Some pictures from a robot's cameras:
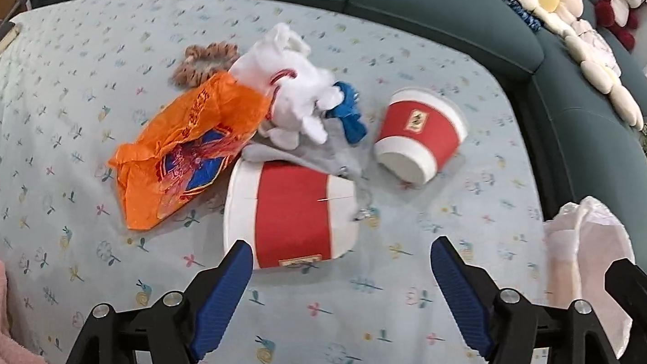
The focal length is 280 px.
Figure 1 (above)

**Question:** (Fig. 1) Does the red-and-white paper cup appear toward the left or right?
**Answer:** Right.

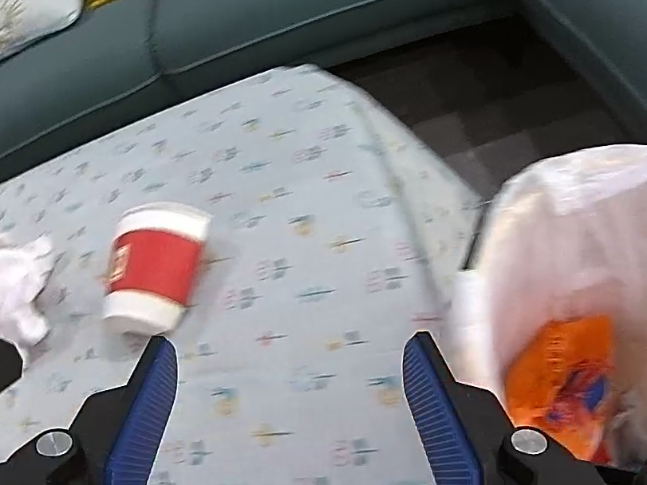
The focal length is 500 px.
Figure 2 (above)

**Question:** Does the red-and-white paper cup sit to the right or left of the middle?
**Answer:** Left.

